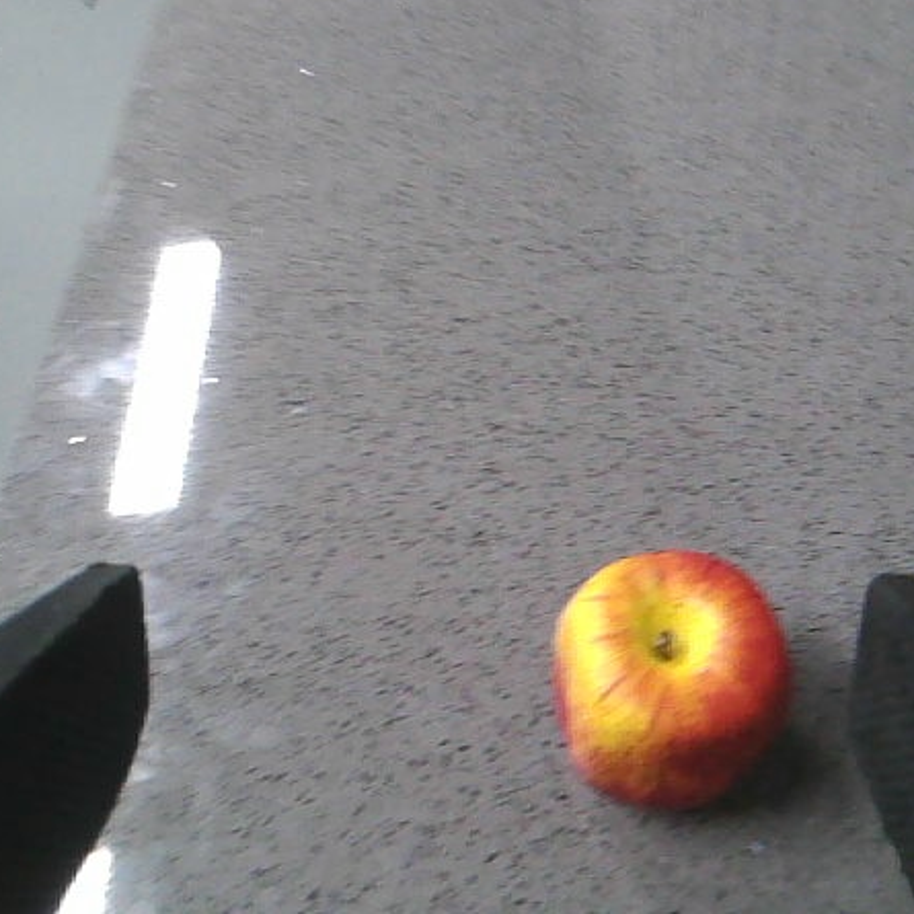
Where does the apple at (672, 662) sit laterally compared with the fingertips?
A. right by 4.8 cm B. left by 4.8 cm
A
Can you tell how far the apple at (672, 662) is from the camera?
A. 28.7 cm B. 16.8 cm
A
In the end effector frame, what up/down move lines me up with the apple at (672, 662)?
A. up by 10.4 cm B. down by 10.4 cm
B
